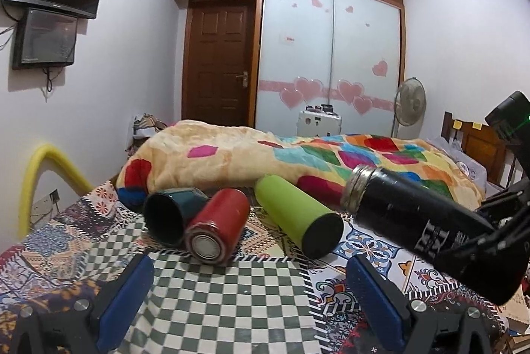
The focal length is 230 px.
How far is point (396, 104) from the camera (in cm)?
147.7
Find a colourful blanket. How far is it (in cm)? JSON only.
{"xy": [192, 153], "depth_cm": 69.2}
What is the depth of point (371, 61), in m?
1.811
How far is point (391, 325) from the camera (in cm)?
6.2
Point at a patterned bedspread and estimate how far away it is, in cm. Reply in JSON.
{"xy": [261, 342], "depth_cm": 16.8}
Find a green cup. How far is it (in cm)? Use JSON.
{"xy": [313, 226], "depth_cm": 26.1}
